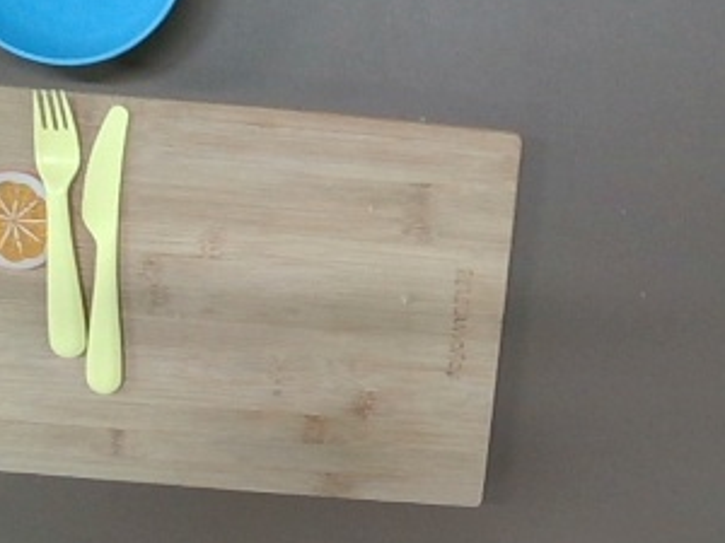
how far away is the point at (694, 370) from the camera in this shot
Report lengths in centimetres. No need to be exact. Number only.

59

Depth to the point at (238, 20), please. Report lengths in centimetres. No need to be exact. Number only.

56

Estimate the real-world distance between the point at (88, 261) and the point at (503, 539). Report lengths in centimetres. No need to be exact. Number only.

32

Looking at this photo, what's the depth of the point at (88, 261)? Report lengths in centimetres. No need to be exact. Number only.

57

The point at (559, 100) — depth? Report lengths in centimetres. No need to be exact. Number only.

56

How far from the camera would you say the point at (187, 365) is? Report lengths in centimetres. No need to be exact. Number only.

58

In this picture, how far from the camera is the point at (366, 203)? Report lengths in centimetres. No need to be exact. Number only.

56

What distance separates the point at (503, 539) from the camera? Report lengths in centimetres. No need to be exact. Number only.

61

